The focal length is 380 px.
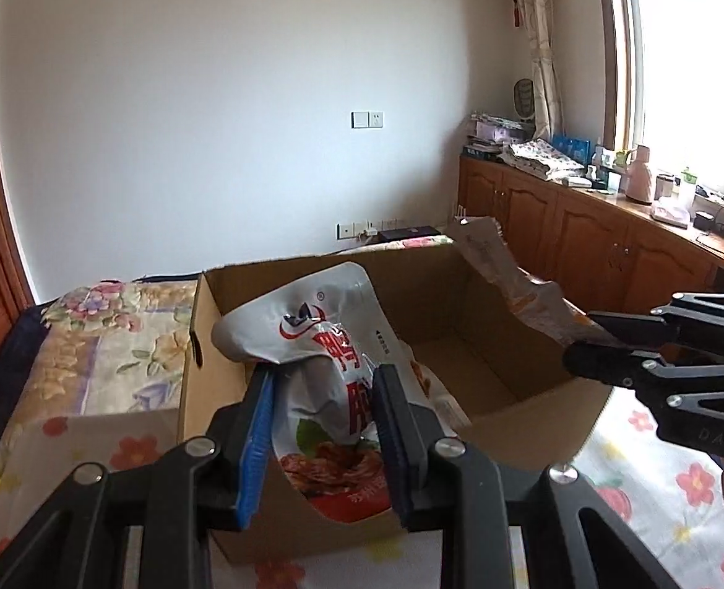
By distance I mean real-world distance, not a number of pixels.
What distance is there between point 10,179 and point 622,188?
292.0 cm

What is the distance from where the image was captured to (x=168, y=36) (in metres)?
1.254

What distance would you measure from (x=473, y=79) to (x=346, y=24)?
0.799 metres

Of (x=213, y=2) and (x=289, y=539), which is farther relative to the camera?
(x=213, y=2)

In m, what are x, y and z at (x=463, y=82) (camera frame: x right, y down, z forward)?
(0.600, -1.180, 1.851)

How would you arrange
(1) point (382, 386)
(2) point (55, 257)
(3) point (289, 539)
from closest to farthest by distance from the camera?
(1) point (382, 386), (3) point (289, 539), (2) point (55, 257)

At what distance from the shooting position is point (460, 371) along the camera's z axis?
404 millimetres

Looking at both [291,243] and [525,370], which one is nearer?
[525,370]

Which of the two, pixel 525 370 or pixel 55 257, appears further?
pixel 55 257

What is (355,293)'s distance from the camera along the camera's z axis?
137 millimetres

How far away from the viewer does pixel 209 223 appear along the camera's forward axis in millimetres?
1763

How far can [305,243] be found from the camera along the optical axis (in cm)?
199.9

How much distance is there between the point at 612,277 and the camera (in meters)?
1.262

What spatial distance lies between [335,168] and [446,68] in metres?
0.852

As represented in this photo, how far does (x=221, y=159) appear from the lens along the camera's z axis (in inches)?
64.47

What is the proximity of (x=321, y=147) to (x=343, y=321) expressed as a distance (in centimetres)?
182.0

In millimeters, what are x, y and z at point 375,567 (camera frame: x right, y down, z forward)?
(14, 187, 212)

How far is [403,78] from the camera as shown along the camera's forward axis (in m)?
1.742

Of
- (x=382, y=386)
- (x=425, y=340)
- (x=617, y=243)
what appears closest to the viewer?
(x=382, y=386)

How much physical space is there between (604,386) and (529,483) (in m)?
0.213

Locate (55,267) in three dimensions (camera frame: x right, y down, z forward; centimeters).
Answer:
(-161.6, -12.2, 152.9)

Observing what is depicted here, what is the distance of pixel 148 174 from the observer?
1.534 m

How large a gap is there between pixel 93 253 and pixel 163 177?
55.6cm
